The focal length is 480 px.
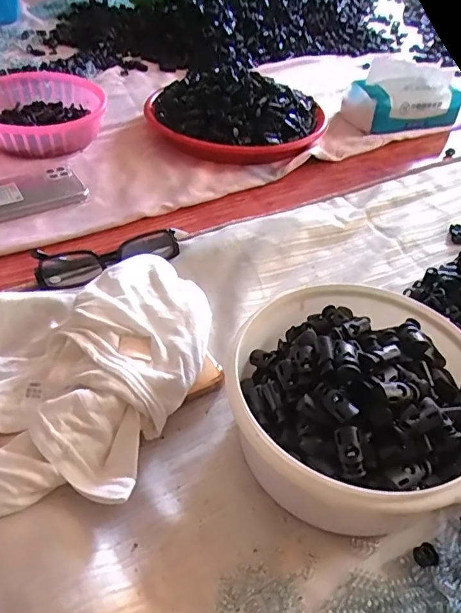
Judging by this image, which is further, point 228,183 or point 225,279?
point 228,183

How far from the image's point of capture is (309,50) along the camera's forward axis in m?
0.99

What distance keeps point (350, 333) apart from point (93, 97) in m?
0.60

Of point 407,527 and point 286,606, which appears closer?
point 286,606

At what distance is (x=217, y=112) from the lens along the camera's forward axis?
0.62 metres

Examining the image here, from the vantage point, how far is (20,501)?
11.15 inches

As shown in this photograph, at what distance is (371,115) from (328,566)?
60.2cm

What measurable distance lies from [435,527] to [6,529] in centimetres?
25.8

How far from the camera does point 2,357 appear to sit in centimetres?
36.5

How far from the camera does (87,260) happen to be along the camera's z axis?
0.46 m

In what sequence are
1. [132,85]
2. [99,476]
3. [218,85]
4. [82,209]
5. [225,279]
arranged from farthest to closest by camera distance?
[132,85], [218,85], [82,209], [225,279], [99,476]

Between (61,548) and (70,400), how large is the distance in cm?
8.3

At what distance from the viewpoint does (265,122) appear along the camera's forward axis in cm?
61.3

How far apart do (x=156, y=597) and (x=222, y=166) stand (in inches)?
19.42

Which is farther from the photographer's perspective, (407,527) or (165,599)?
(407,527)

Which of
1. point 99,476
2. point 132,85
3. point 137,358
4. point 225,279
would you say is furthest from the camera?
point 132,85

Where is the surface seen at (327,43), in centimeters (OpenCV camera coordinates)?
(20.4, -55.5, 101.5)

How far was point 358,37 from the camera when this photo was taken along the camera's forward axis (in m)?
1.04

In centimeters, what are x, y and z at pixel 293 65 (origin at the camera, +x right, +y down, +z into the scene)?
(12.3, -47.1, 93.9)

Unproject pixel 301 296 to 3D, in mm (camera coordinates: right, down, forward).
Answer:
(50, -7, 338)

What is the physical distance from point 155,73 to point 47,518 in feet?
2.73

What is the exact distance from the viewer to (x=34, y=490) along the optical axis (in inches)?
11.25

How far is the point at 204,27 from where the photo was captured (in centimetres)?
90.7
